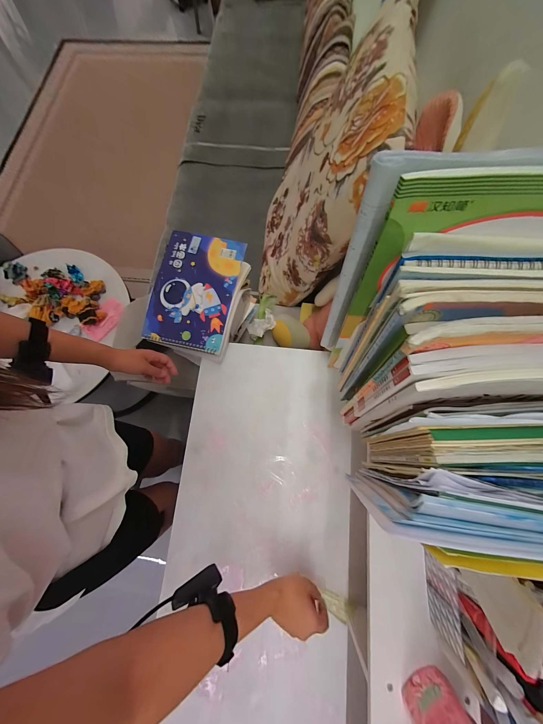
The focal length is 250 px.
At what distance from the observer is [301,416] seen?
0.561m

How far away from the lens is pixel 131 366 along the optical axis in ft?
1.590

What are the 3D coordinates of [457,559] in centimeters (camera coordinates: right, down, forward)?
(14.4, 15.3, 19.4)

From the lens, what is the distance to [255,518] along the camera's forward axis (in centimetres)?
51.0

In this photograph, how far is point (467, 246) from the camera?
0.199 meters

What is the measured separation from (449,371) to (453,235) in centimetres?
10.6

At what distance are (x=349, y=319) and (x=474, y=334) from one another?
5.29 inches

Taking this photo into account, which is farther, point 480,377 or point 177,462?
point 177,462

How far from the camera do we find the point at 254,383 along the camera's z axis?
1.930 feet

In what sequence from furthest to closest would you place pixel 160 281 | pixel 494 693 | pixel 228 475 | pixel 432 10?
pixel 432 10
pixel 160 281
pixel 228 475
pixel 494 693

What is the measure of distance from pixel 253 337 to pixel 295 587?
55.0 cm

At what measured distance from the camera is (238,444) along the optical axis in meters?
0.551

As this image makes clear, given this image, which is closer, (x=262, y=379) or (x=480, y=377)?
(x=480, y=377)

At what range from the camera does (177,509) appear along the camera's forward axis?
49.9 centimetres

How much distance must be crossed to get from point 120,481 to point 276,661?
42.7 cm

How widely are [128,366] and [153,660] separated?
0.404 metres

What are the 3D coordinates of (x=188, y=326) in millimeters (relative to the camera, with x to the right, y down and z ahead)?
(-189, -81, 573)

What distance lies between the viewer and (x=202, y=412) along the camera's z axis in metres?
0.568

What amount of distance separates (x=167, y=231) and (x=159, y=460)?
89.6 centimetres

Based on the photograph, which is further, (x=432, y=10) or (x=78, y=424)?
(x=432, y=10)

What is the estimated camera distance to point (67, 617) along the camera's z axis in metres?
0.451

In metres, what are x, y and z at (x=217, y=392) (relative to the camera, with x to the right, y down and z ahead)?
(-0.125, 0.070, 0.579)

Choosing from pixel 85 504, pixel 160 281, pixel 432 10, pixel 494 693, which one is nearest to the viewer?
pixel 494 693
